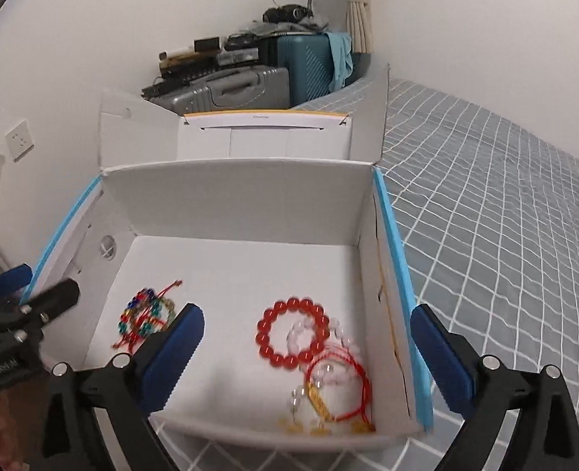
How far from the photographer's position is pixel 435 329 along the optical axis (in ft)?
0.263

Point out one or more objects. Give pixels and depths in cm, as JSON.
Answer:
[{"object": "checked bedspread", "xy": [512, 236], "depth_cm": 33.0}]

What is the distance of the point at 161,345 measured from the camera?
0.075 m

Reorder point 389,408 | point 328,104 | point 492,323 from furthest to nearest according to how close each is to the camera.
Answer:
1. point 328,104
2. point 492,323
3. point 389,408

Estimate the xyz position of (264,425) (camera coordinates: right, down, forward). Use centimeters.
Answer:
(-2.5, 16.6, 17.9)

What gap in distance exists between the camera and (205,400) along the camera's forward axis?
7.67 inches

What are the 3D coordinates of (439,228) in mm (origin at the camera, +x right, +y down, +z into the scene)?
(229, -11, 348)

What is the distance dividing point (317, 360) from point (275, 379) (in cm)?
4.3

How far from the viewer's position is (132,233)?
1.107 feet

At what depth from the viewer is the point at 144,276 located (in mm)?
296

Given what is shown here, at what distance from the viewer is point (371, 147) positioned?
272 mm

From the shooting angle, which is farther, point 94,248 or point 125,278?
point 125,278

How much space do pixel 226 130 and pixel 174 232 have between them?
0.235 m

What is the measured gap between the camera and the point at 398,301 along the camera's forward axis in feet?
0.483

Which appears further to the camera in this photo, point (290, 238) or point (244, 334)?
point (290, 238)

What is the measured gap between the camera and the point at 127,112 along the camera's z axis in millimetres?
295

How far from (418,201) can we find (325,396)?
34.8 centimetres

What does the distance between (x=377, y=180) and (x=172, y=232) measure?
0.895 ft
